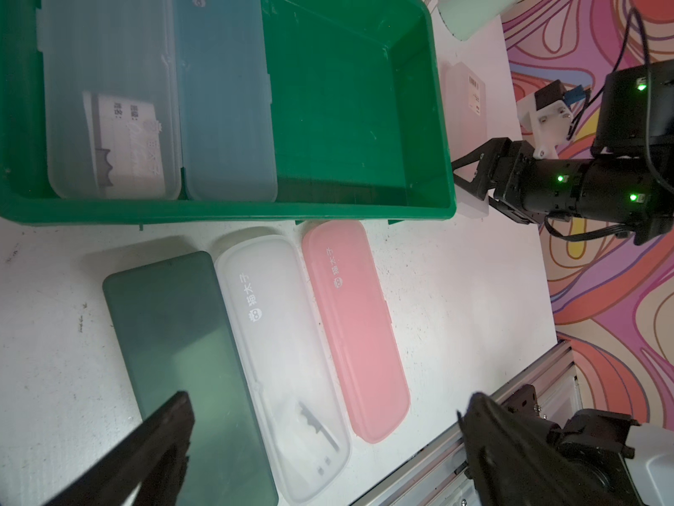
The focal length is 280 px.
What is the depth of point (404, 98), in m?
0.374
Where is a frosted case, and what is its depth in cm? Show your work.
Position in the image: (282, 353)
Endpoints: (247, 379), (325, 357)
Span in pixels = sqrt((325 - 247)^2 + (379 - 357)^2) = 81 px
Actual span: about 7.3 cm
Depth = focal length * actual span / span in pixels = 280 * 7.3 / 81 = 25.2 cm
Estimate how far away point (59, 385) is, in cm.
17.7
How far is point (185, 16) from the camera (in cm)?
23.0
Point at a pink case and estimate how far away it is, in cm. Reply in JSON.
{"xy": [338, 257], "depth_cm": 28.4}
